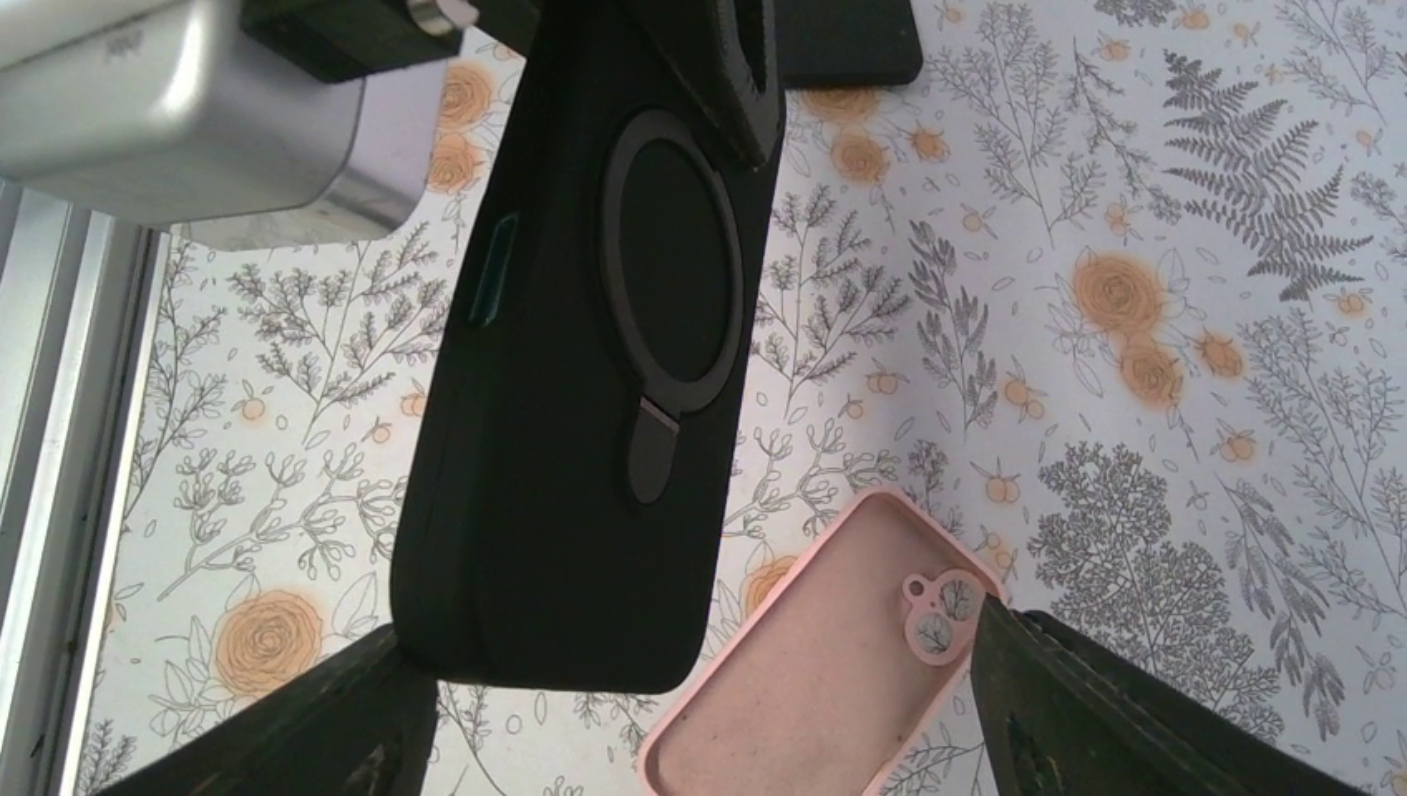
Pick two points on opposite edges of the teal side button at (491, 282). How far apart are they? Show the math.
Actual size ≈ 1.7 cm
Opposite edges: (480, 325), (511, 213)
Size in pixels = √((511 − 480)² + (325 − 213)²) = 116 px
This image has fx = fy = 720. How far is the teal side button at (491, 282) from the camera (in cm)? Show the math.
Distance = focal length × actual size ÷ size in pixels = 720 × 1.7 ÷ 116 = 10.6 cm
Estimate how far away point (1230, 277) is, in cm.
35.3
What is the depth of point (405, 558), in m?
0.092
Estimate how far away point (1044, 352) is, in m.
0.333
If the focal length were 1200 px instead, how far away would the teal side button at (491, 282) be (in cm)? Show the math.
Distance = focal length × actual size ÷ size in pixels = 1200 × 1.7 ÷ 116 = 17.6 cm
